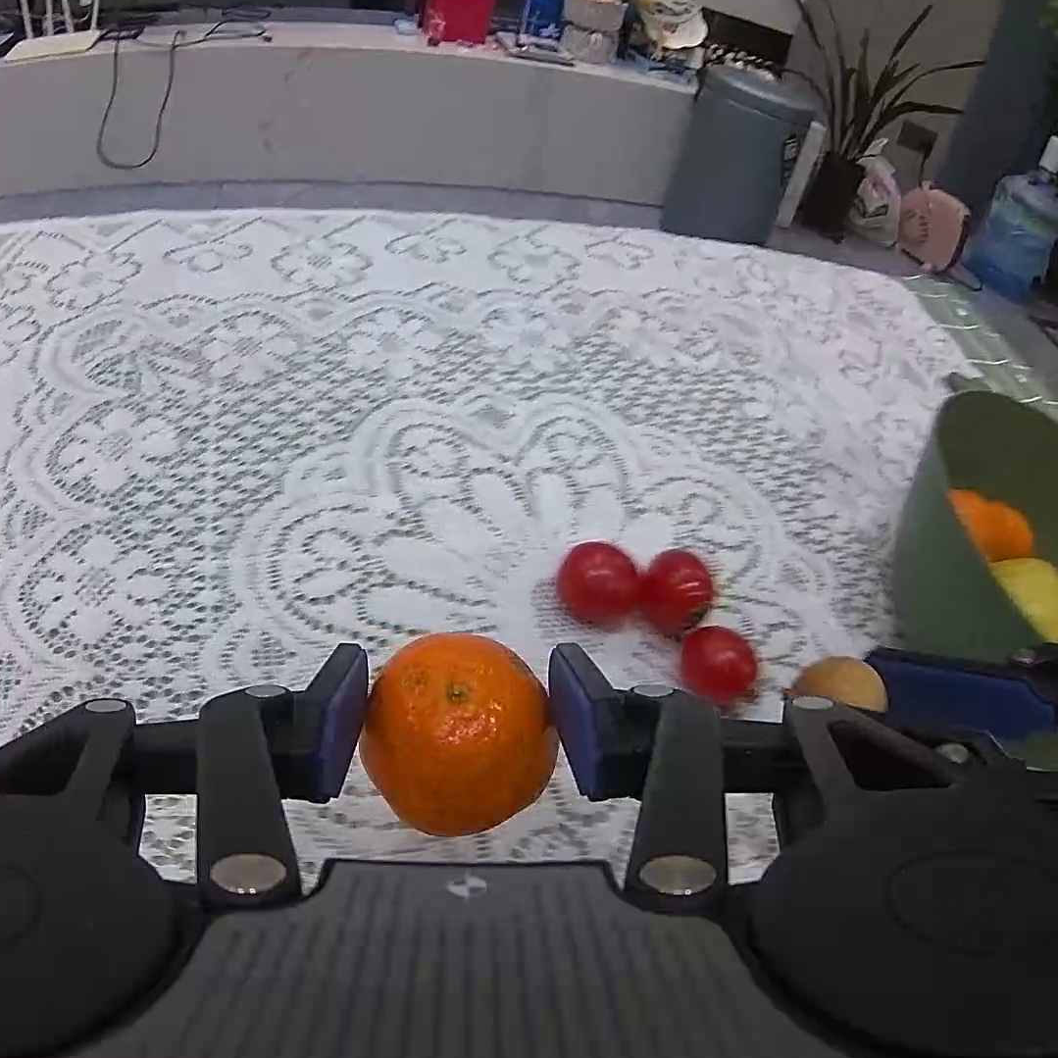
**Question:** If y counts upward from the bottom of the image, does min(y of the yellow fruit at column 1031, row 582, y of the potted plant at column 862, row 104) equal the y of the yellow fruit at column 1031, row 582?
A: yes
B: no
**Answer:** A

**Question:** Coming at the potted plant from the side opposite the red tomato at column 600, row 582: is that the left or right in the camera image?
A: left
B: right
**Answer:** B

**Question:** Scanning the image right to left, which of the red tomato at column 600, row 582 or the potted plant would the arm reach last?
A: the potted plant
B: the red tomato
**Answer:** B

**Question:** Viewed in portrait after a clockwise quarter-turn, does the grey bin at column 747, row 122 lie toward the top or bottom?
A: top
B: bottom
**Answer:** B

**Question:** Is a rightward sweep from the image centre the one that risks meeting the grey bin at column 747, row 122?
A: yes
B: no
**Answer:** A

